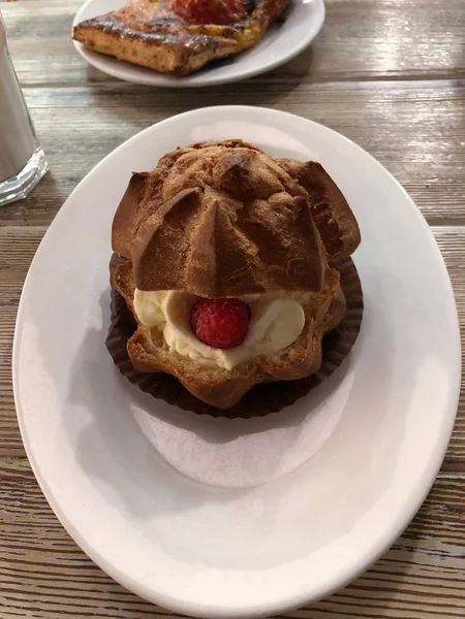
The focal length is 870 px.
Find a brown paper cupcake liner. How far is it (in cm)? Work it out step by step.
Position in the image: (256, 394)
Opposite edges: (122, 373), (351, 347)
Size in the image = √((351 - 122)² + (373 - 347)²) = 230 px
True size ≈ 8.8 cm
Depth = focal length · true size / size in the image = 870 · 8.8 / 230 = 33.3 cm
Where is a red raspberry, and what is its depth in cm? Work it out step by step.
Position in the image: (220, 322)
Opposite edges: (190, 318), (248, 325)
Size in the image = √((248 - 190)² + (325 - 318)²) = 58 px
True size ≈ 2.1 cm
Depth = focal length · true size / size in the image = 870 · 2.1 / 58 = 31.5 cm
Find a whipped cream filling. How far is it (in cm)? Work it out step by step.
Position in the image: (257, 340)
Opposite edges: (137, 318), (303, 326)
Size in the image = √((303 - 137)² + (326 - 318)²) = 166 px
True size ≈ 6.1 cm
Depth = focal length · true size / size in the image = 870 · 6.1 / 166 = 32.0 cm
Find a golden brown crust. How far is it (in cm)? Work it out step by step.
Position in the image: (233, 253)
Opposite edges: (210, 143), (259, 383)
Size in the image = √((259 - 210)² + (383 - 143)²) = 245 px
True size ≈ 8.9 cm
Depth = focal length · true size / size in the image = 870 · 8.9 / 245 = 31.6 cm
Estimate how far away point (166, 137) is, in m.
0.41
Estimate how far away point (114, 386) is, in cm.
33.2
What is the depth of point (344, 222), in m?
0.34
